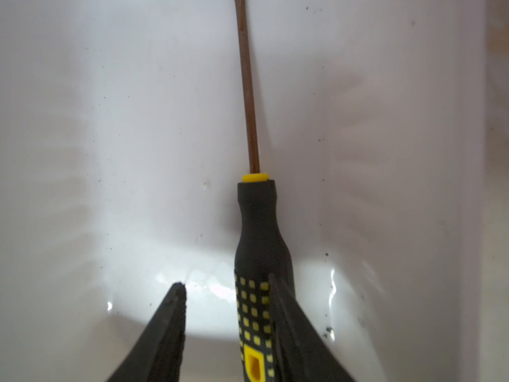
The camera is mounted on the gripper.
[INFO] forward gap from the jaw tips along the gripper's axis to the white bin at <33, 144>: 4 cm.
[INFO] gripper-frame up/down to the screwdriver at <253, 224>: Up 2 cm.
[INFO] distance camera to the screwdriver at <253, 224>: 11 cm.
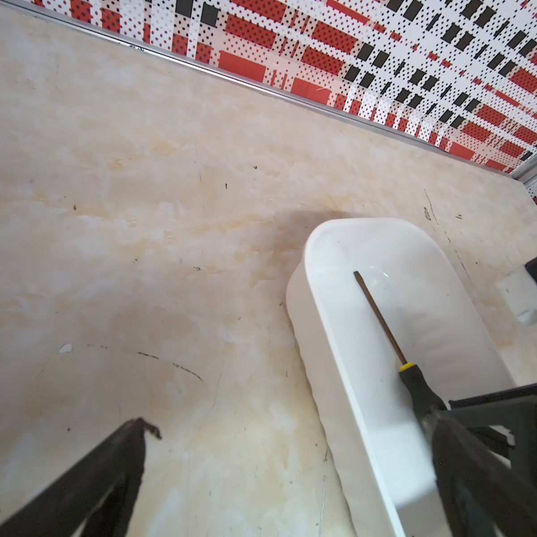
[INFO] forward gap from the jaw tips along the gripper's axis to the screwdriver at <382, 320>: 18 cm.
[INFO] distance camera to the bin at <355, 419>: 17 cm.
